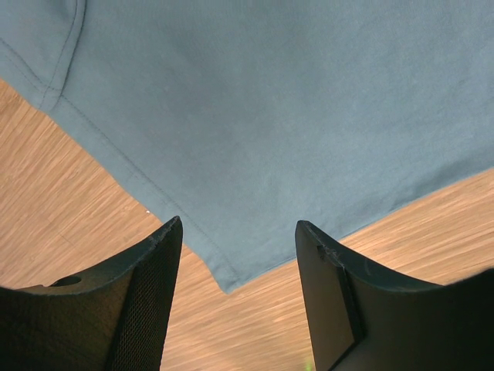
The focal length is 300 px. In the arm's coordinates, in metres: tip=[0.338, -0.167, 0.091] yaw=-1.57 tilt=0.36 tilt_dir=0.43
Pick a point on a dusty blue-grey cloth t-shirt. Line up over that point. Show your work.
Dusty blue-grey cloth t-shirt: at (245, 117)
Going straight down, the gripper lands at: (258, 155)
Gap right in the picture ≈ -0.009 m
Gap up in the picture ≈ 0.027 m
Picture right, in the arm's axes = (cos(yaw), sin(yaw)) = (cos(-1.57), sin(-1.57)) = (0.001, -1.000)
Picture up, in the arm's axes = (-sin(yaw), cos(yaw)) = (1.000, 0.001)
Move = gap right × picture right + gap up × picture up = -0.009 × (0.001, -1.000) + 0.027 × (1.000, 0.001) = (0.027, 0.009) m
Goal = tip + move = (0.338, -0.167) + (0.027, 0.009) = (0.365, -0.158) m
Length of the move = √(0.027² + 0.009²) = 0.028 m
Lined up before the move (within 0.02 m)? 0.028 ≥ 0.02, so no
